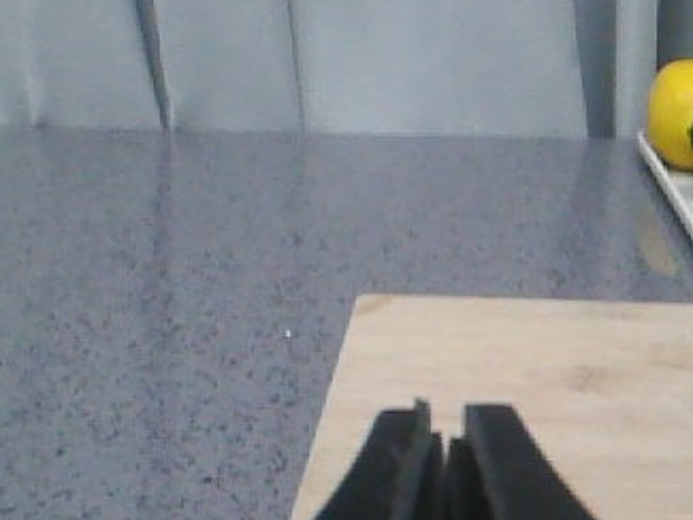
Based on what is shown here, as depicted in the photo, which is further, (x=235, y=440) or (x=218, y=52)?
(x=218, y=52)

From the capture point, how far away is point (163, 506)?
0.30m

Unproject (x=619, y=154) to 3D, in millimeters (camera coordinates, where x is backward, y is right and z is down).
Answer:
(-646, 172, -67)

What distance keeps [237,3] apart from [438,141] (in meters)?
0.15

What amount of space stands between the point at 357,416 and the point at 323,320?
110 mm

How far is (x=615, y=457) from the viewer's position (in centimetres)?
28.3

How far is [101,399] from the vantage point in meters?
0.36

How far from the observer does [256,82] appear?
0.69 m

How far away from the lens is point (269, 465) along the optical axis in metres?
0.32

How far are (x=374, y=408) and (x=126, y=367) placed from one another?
0.11 m

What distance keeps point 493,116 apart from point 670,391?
0.40 m

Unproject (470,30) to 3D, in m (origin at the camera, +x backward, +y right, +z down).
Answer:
(-0.672, 0.080, -0.149)

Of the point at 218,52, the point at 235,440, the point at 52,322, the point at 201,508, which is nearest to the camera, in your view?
the point at 201,508

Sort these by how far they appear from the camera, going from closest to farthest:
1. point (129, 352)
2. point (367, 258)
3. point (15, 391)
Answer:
point (15, 391)
point (129, 352)
point (367, 258)

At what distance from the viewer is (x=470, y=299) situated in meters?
0.39

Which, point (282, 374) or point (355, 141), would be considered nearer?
point (282, 374)

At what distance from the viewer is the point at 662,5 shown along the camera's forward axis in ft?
2.22

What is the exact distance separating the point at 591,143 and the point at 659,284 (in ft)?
0.82

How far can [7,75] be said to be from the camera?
709 millimetres

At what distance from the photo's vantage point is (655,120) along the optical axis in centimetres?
59.1

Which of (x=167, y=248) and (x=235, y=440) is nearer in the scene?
(x=235, y=440)

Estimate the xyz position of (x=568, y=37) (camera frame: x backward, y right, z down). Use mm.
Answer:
(-667, 144, -145)

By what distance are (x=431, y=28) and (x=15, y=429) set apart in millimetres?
422
